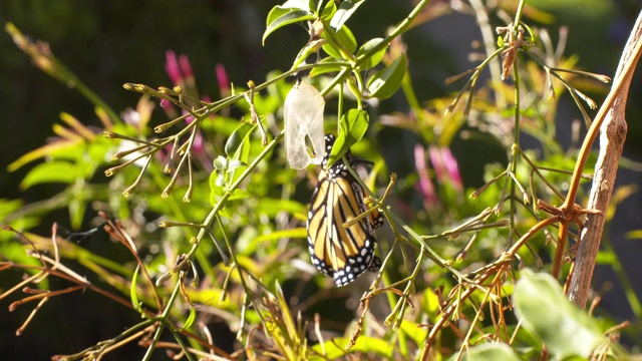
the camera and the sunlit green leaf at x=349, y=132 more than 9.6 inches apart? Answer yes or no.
Yes.
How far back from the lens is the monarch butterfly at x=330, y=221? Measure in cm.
The monarch butterfly at x=330, y=221 sits about 40.4 centimeters away.
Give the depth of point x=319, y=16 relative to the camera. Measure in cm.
33.5 centimeters.
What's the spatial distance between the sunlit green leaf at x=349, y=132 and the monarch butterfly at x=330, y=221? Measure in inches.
That's roughly 2.6 inches.
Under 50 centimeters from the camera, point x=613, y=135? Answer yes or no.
Yes.
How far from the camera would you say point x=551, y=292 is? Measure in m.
That's 0.250 meters.
